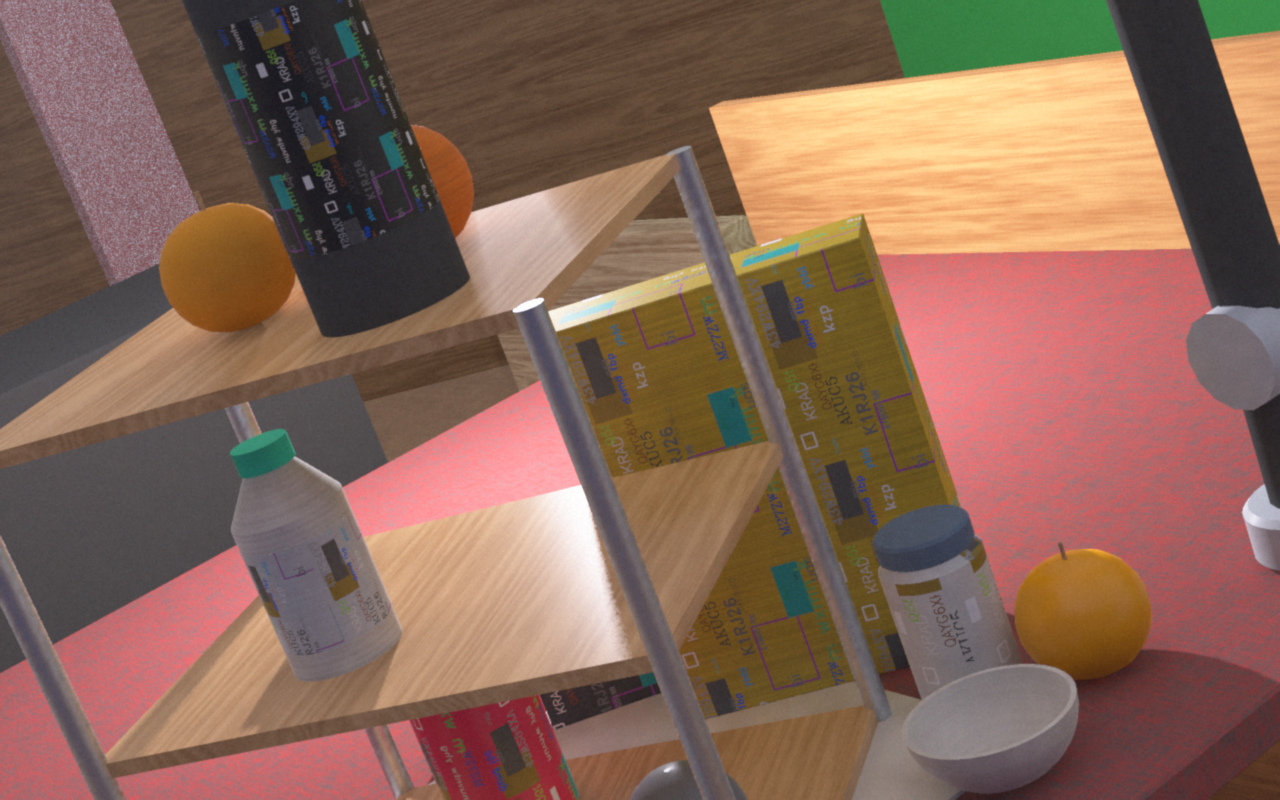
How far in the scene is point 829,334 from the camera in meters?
1.20

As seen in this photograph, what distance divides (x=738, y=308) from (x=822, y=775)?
0.26 m

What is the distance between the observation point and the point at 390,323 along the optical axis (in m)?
0.96

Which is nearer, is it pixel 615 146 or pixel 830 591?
pixel 830 591

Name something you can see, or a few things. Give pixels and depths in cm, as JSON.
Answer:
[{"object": "bottle", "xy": [309, 562], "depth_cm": 104.2}, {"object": "jar", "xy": [943, 596], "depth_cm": 114.7}]

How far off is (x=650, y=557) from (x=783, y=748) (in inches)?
7.79

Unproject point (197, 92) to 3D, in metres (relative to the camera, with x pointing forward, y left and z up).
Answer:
(4.906, 1.037, 0.721)

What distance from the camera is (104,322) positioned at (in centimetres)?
246.6

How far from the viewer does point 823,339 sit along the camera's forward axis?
1198 millimetres

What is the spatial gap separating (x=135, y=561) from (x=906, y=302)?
93.0 cm

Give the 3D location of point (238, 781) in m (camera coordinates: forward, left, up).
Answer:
(1.467, 0.281, -0.267)

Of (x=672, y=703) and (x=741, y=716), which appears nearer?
(x=672, y=703)

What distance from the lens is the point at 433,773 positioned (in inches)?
47.22

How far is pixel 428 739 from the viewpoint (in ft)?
3.88

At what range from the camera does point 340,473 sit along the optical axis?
2.48 meters

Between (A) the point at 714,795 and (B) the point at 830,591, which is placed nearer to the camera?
(A) the point at 714,795

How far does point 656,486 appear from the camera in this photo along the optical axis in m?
1.16

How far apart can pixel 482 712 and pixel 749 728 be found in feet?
0.55
